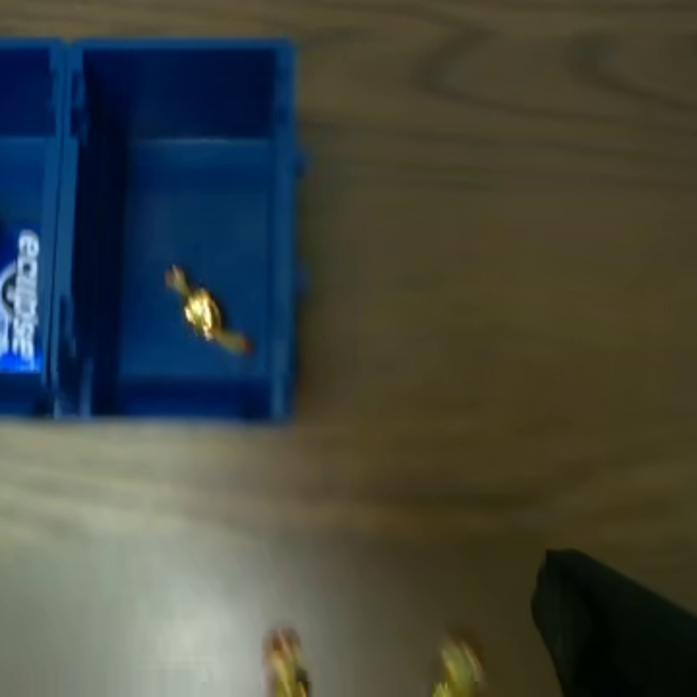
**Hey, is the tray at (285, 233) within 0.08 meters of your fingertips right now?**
No

